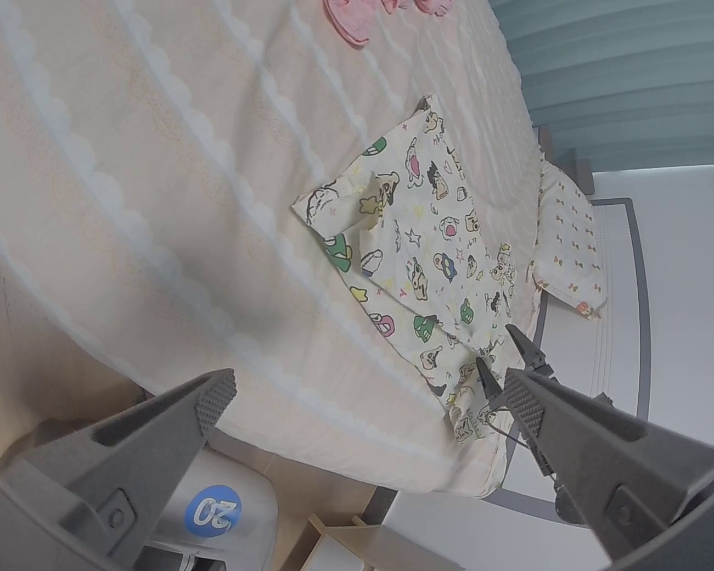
Prompt: Work out which of point (159, 430) and point (561, 276) is closer to the camera.
Response: point (159, 430)

Prompt: I'm wondering how far point (561, 276) is from point (410, 90). Answer in centimetres.
Response: about 91.2 centimeters

Prompt: Checking: how far is point (432, 290) from my camera right now, in centimetres?
Response: about 38.2 centimeters

